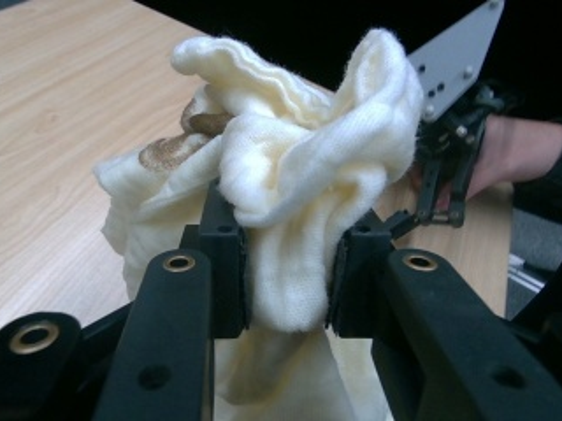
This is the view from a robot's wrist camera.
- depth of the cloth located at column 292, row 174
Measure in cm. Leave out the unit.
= 8.6
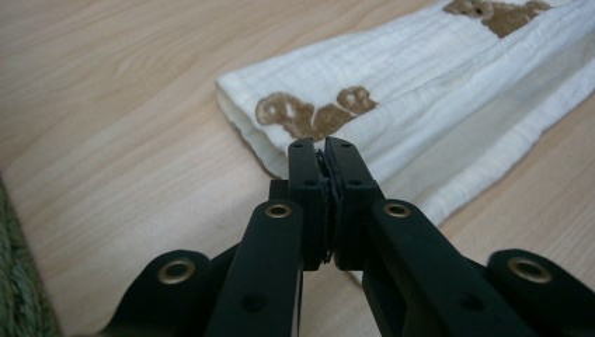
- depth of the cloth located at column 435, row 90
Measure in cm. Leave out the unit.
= 17.9
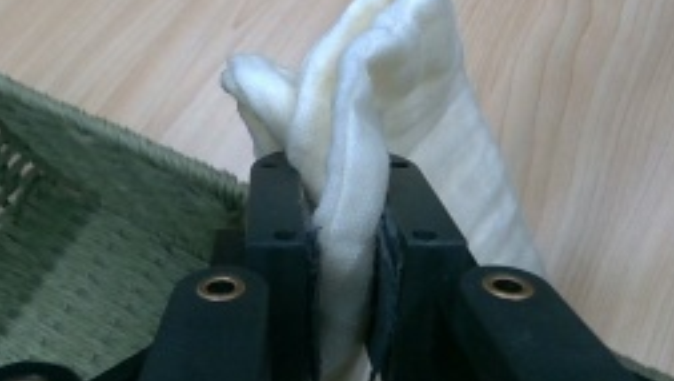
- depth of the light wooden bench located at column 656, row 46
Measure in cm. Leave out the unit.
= 34.7
